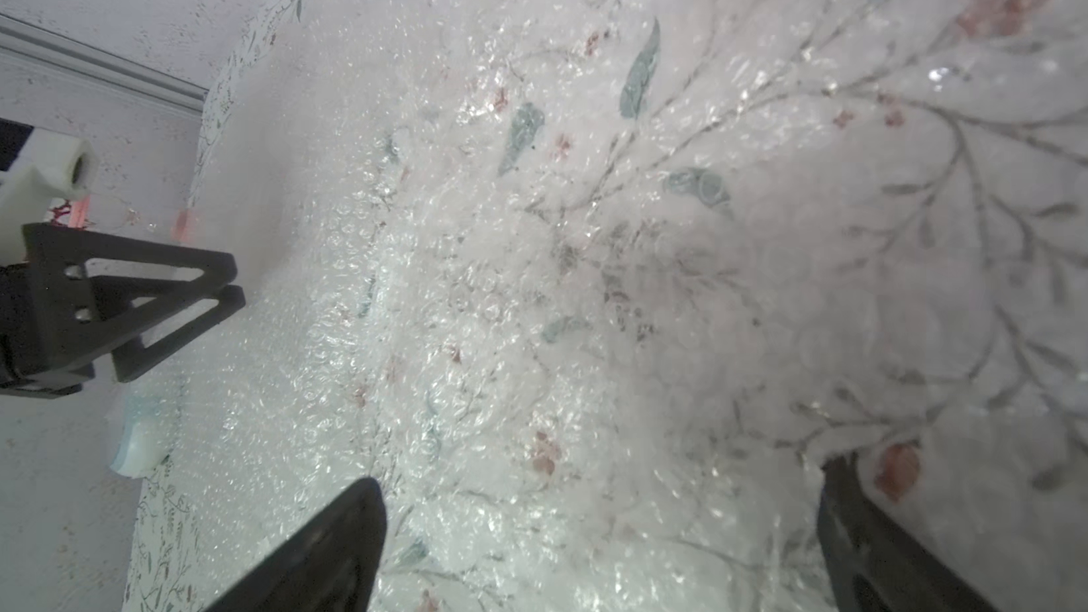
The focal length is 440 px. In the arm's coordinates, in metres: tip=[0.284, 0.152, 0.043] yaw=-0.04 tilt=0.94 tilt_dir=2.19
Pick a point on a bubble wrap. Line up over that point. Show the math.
Bubble wrap: pixel (734, 173)
Where the gripper would land: (685, 479)
Gap right in the picture ~ 0.019 m
Gap up in the picture ~ 0.078 m
Picture right, in the arm's axes = (cos(yaw), sin(yaw)) = (cos(-0.04), sin(-0.04)) = (0.999, -0.040)
Picture up, in the arm's axes = (-sin(yaw), cos(yaw)) = (0.040, 0.999)
Move = gap right * picture right + gap up * picture up = 0.019 * (0.999, -0.040) + 0.078 * (0.040, 0.999) = (0.022, 0.077) m
Target = tip + move = (0.284, 0.152) + (0.022, 0.077) = (0.306, 0.229) m
Distance to move = sqrt(0.022**2 + 0.077**2) = 0.080 m
Already lined up (within 0.02 m)? 0.080 >= 0.02, so no
